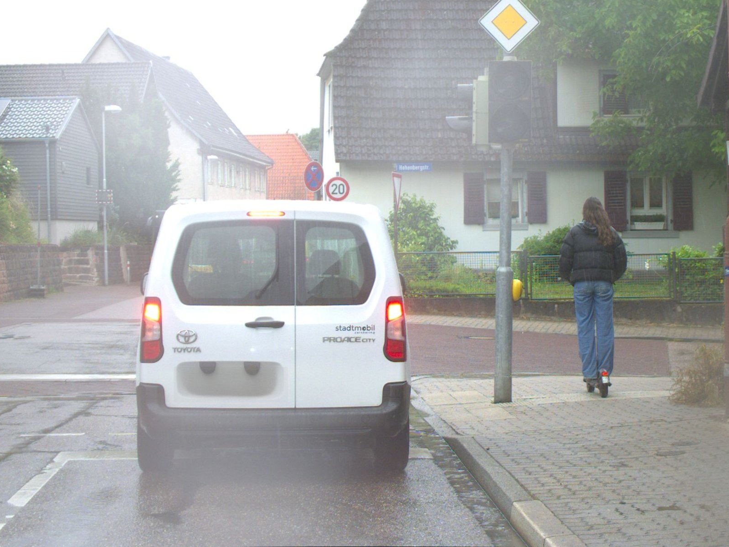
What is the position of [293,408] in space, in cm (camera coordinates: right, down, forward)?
(-44, 84, 973)

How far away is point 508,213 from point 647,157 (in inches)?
154

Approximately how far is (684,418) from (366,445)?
3.51 metres

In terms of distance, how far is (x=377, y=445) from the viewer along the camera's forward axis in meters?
10.0

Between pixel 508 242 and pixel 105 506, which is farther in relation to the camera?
pixel 508 242

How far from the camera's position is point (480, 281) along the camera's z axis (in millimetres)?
32499

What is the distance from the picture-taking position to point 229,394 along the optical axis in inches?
382

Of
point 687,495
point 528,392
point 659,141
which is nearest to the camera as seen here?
point 687,495

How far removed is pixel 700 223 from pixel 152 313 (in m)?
30.5

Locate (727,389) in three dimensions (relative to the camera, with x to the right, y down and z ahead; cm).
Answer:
(307, 98, 1319)

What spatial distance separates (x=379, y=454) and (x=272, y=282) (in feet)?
4.21

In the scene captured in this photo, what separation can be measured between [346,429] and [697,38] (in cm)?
2223

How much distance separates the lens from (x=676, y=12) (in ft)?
101

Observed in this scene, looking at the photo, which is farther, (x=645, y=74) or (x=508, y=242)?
(x=508, y=242)

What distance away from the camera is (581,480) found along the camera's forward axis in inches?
371

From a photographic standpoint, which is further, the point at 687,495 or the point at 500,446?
the point at 500,446

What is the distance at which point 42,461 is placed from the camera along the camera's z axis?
11077 mm

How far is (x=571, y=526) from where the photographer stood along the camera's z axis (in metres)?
7.89

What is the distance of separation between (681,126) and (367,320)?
26.7 meters

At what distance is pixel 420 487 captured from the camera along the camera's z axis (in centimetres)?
980

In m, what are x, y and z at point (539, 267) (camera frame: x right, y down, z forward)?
(4.00, -0.13, 35.72)

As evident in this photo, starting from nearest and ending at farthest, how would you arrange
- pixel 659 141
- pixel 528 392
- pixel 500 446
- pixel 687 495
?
pixel 687 495 < pixel 500 446 < pixel 528 392 < pixel 659 141

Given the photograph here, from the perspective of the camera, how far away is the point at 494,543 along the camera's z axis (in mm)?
8193
